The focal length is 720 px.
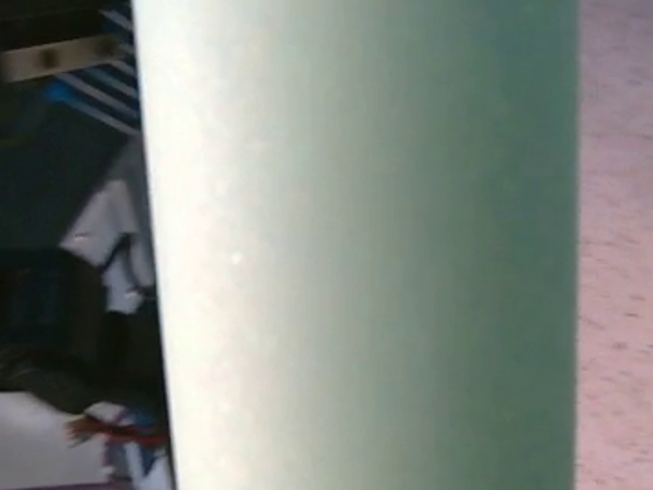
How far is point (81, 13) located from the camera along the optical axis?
224mm

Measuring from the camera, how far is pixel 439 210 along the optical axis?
0.046m

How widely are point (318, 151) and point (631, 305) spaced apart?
28.5 centimetres

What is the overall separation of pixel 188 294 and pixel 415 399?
0.018 m

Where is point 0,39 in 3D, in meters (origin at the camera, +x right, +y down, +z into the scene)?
(-0.088, -0.055, 0.206)

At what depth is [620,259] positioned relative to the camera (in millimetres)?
309

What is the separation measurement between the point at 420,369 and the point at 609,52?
1.155 ft

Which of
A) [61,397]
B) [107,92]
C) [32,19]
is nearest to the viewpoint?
[32,19]

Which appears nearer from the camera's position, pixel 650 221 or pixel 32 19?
pixel 32 19

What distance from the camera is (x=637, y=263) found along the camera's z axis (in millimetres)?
303

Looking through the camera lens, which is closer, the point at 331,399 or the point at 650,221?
the point at 331,399

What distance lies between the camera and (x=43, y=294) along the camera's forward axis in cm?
43.9

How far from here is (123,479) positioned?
1.756 ft

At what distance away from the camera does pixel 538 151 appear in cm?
4.8

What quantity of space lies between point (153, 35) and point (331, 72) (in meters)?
0.015

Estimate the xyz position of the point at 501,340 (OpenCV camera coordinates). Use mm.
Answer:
(12, 6, 47)

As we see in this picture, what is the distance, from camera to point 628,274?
30.4cm

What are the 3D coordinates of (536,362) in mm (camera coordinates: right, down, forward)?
(15, 8, 49)

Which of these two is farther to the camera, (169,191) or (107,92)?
(107,92)

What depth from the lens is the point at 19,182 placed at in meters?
0.740

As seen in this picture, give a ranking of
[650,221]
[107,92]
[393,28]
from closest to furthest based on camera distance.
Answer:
[393,28] → [650,221] → [107,92]
